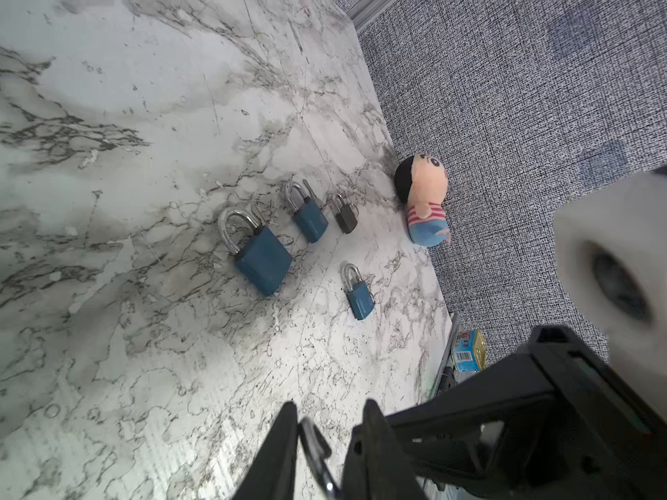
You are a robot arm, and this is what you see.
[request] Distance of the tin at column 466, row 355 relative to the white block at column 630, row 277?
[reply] roughly 0.586 m
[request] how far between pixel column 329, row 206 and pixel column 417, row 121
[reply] roughly 0.449 m
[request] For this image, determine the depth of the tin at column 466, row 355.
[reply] roughly 0.573 m
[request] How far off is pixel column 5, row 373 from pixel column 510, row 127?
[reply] roughly 0.756 m
